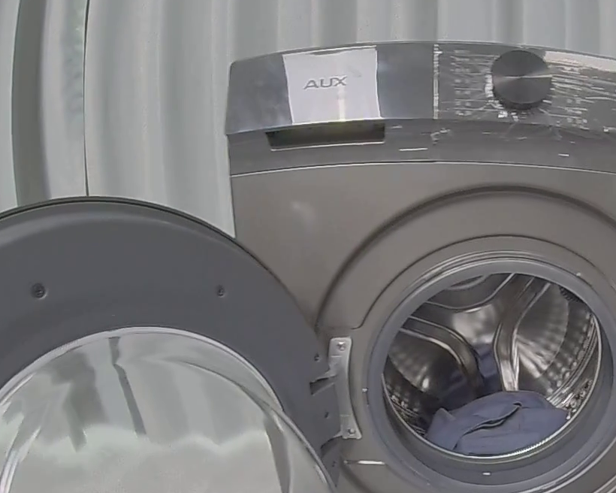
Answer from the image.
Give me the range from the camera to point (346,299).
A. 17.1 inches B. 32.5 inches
A.
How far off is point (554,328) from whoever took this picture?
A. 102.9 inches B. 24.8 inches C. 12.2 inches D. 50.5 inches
B.
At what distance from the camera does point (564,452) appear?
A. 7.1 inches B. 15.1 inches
B.
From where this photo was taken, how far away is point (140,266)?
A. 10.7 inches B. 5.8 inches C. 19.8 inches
A.
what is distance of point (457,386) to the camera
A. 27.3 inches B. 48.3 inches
A.
